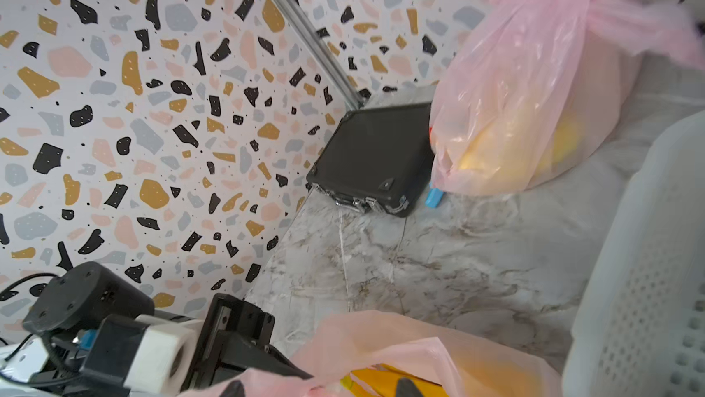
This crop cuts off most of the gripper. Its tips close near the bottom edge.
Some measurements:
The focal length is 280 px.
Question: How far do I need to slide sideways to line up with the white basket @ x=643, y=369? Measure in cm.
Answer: right by 28.2 cm

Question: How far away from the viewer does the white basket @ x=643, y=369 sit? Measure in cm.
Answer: about 24.2 cm

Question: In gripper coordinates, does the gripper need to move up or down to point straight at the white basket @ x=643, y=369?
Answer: down

